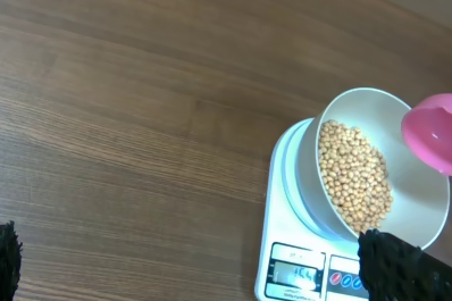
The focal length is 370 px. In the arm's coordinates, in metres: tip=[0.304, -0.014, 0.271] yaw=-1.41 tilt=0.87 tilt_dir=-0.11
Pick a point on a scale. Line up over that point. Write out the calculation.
Scale: at (307, 281)
Where the gripper would land: (105, 256)
Error right in the image ≈ 0.208 m
Error up in the image ≈ -0.023 m
Image right, in the arm's axes = (cos(yaw), sin(yaw)) = (cos(-1.41), sin(-1.41)) = (0.160, -0.987)
Image up, in the arm's axes = (-sin(yaw), cos(yaw)) = (0.987, 0.160)
Move = error right × image right + error up × image up = 0.208 × (0.160, -0.987) + (-0.023) × (0.987, 0.160) = (0.011, -0.209) m
New position = tip + move = (0.304, -0.014) + (0.011, -0.209) = (0.315, -0.223) m
Length of the move = √(0.011² + (-0.209)²) = 0.209 m
Lined up to begin with (within 0.02 m)? 0.209 ≥ 0.02, so no
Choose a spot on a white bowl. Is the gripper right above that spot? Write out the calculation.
White bowl: at (368, 109)
Where the gripper would land: (105, 256)
Error right in the image ≈ 0.269 m
Error up in the image ≈ 0.158 m
Image right, in the arm's axes = (cos(yaw), sin(yaw)) = (cos(-1.41), sin(-1.41)) = (0.160, -0.987)
Image up, in the arm's axes = (-sin(yaw), cos(yaw)) = (0.987, 0.160)
Move = error right × image right + error up × image up = 0.269 × (0.160, -0.987) + 0.158 × (0.987, 0.160) = (0.199, -0.240) m
New position = tip + move = (0.304, -0.014) + (0.199, -0.240) = (0.503, -0.254) m
Length of the move = √(0.199² + (-0.240)²) = 0.312 m
Lined up (within 0.02 m)? 0.312 ≥ 0.02, so no
